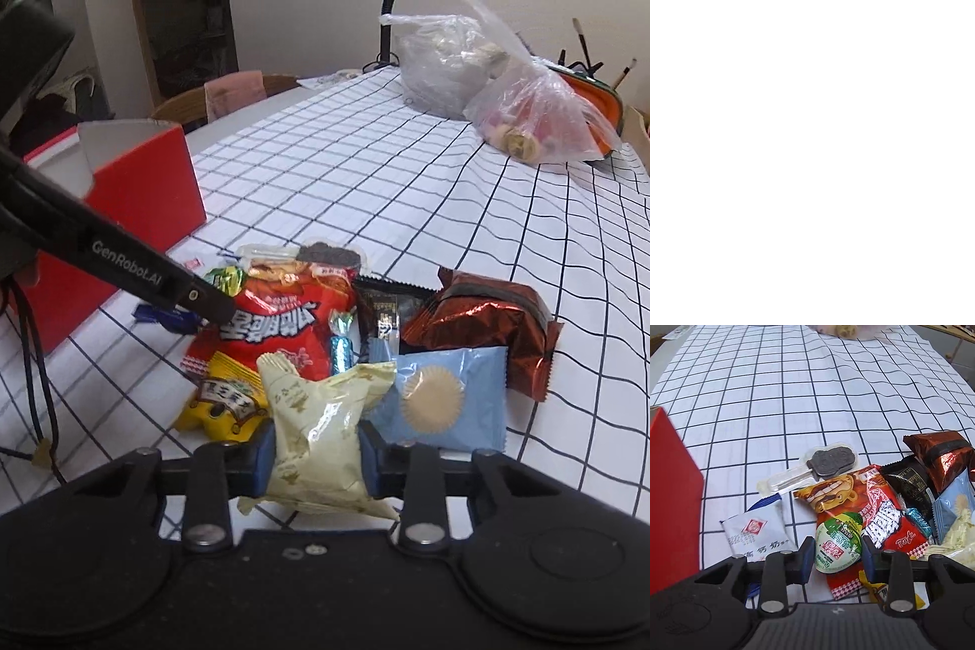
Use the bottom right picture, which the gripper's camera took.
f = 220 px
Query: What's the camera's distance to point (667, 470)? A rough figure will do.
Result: The camera is 6 in from point (667, 470).
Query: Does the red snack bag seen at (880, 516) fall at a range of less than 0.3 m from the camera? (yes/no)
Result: yes
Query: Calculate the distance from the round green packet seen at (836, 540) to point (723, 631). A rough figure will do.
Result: Just about 4 in.
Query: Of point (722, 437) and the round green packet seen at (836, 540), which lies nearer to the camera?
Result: The round green packet seen at (836, 540), it seems.
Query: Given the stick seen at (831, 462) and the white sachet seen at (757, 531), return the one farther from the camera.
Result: It would be the stick.
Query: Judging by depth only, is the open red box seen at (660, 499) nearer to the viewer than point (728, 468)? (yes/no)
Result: yes
